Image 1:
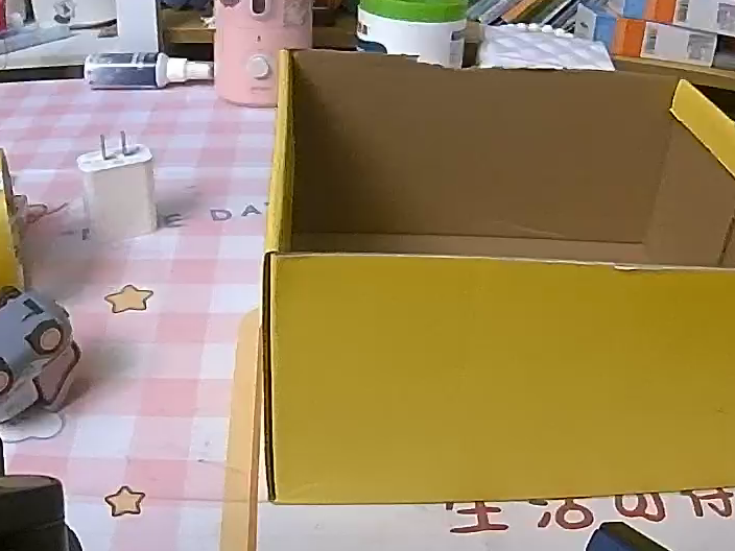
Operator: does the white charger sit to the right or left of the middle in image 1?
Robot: left
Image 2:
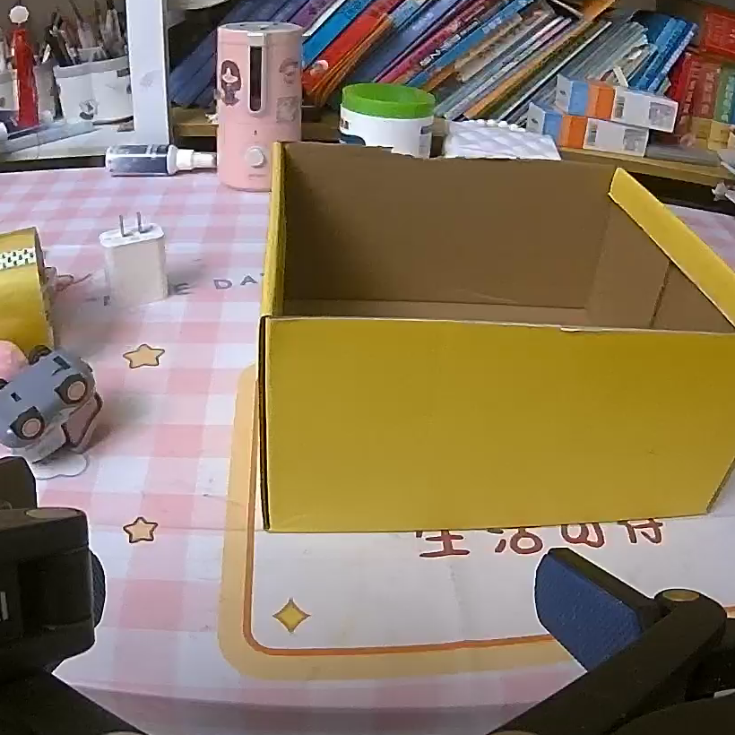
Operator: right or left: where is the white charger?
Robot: left
